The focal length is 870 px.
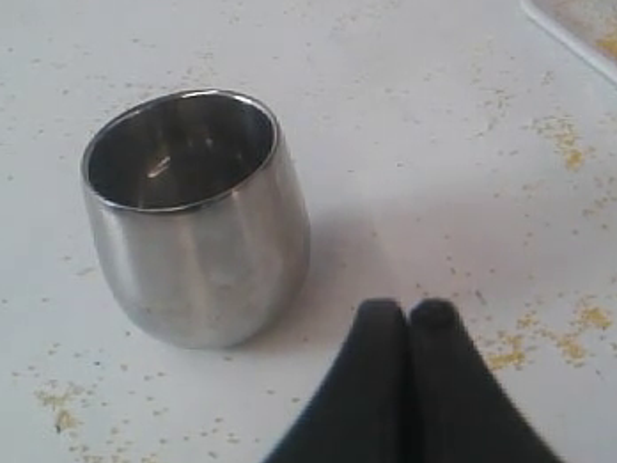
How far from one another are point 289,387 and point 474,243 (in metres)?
0.094

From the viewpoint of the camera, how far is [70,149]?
0.432 metres

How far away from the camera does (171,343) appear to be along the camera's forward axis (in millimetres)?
309

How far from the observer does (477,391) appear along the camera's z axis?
0.301ft

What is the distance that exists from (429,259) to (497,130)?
0.090 metres

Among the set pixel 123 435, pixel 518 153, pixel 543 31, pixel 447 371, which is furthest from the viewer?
pixel 543 31

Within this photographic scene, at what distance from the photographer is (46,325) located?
346 millimetres

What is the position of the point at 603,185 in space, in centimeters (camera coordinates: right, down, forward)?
(12.5, -1.9, 36.1)

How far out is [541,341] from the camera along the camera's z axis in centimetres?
30.5

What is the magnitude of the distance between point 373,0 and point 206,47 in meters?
0.103

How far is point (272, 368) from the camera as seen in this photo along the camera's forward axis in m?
0.314

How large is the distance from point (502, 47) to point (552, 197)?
127 mm

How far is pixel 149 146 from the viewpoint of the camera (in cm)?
32.2

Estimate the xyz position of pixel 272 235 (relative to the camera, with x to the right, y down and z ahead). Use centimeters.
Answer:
(-1.2, 0.1, 29.1)

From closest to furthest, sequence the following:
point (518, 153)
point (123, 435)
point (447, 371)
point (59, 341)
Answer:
point (447, 371) → point (123, 435) → point (59, 341) → point (518, 153)

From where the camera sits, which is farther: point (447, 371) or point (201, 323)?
point (201, 323)

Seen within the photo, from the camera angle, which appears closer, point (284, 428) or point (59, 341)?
point (284, 428)

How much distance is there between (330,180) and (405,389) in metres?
0.295

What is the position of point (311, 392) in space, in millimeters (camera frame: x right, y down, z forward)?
(1, 54, 304)

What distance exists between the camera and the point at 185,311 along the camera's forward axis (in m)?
0.295

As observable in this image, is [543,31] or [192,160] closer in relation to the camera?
[192,160]

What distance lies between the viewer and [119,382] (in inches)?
12.62

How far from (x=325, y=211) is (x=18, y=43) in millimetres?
251
